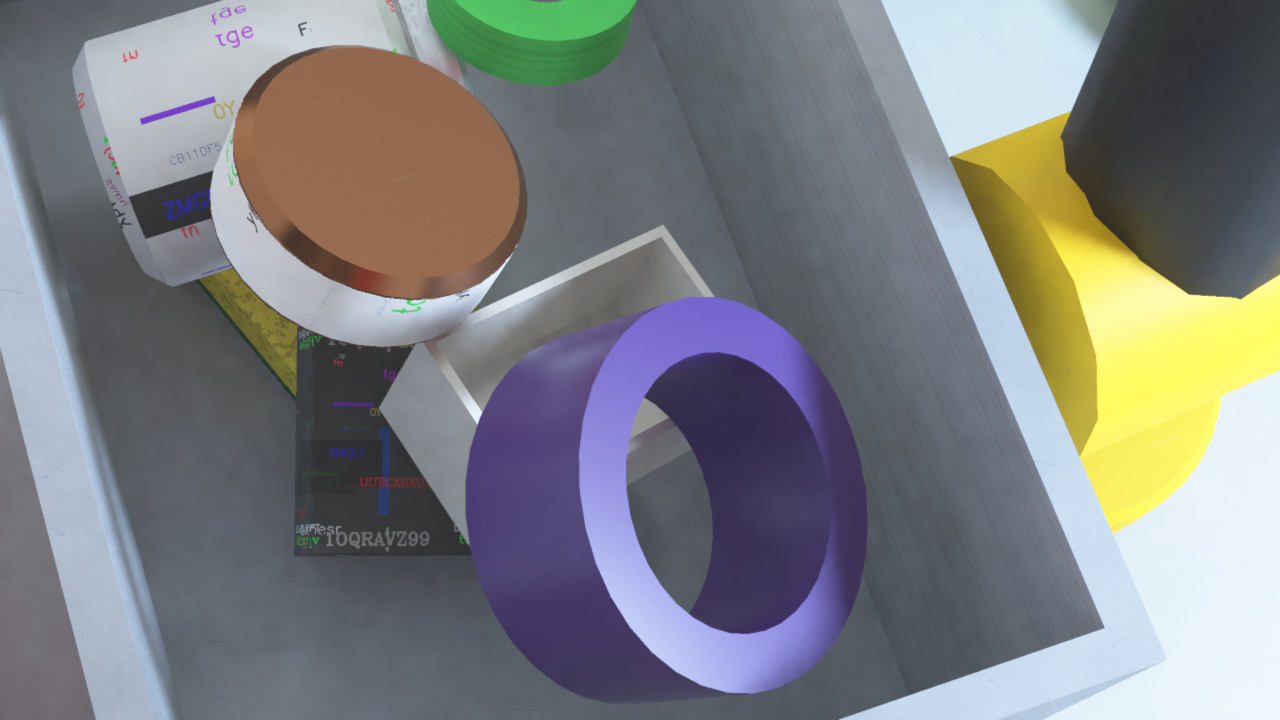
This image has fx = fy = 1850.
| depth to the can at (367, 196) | 50.1 centimetres |
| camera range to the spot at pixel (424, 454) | 56.2 centimetres |
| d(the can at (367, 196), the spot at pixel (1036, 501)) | 19.9 centimetres |
